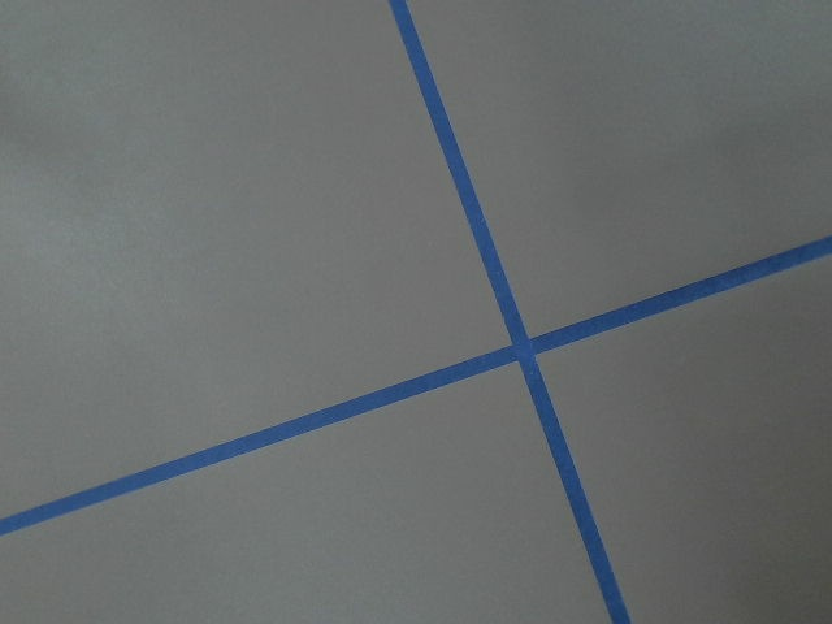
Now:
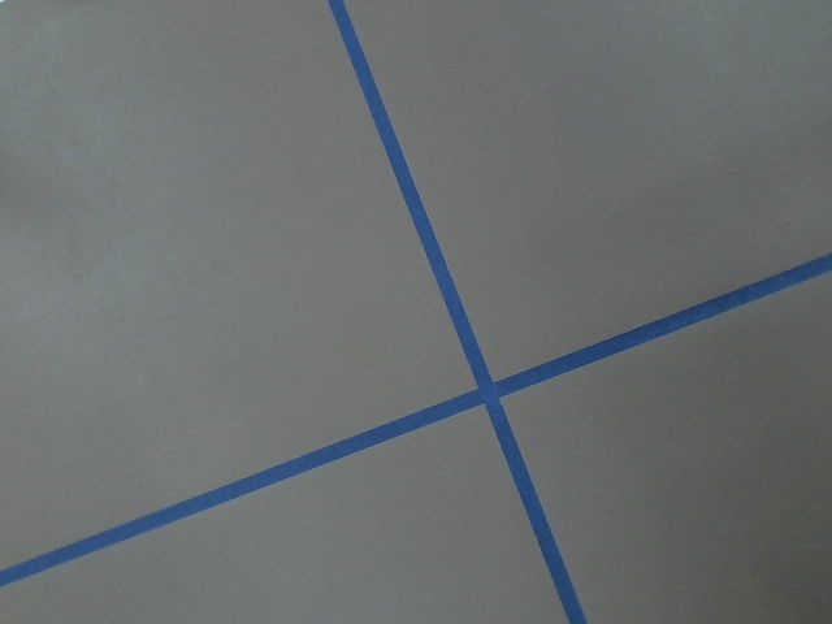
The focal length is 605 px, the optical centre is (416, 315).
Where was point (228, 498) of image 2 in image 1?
[243, 452]
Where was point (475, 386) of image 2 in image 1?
[508, 342]
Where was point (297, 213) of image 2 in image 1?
[323, 153]
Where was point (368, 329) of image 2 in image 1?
[396, 279]
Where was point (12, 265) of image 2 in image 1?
[18, 201]
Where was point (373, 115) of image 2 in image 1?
[408, 48]
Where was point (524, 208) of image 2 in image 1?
[568, 154]
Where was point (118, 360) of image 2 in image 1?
[130, 305]
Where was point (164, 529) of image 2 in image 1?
[175, 482]
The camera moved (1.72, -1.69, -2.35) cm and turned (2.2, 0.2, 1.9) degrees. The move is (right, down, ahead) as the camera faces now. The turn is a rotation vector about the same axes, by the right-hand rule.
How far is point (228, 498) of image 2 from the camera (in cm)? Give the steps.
Same point in image 1: (243, 452)
Lens distortion: small
Without the rotation = (243, 452) rotated by (-2.2, -0.2, -1.9) degrees = (244, 483)
Shift in x = 244 - 228 = 16 px
Pixels from centre = 244 - 416 = -172 px
Depth = (focal length * move right - pixels from centre * move ahead) / shift = (605 * 1.72 - (-172) * (-2.35)) / 16 = (1040.6 - 404.2) / 16 = 636.4 / 16 = 39.8 cm
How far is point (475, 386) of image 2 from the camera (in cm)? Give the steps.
Same point in image 1: (508, 342)
Lens distortion: small
Without the rotation = (508, 342) rotated by (-2.2, -0.2, -1.9) degrees = (507, 362)
Shift in x = 507 - 475 = 32 px
Pixels from centre = 507 - 416 = 91 px
Depth = (focal length * move right - pixels from centre * move ahead) / shift = (605 * 1.72 - 91 * (-2.35)) / 32 = (1040.6 - (-213.85)) / 32 = 1254.45 / 32 = 39.2 cm
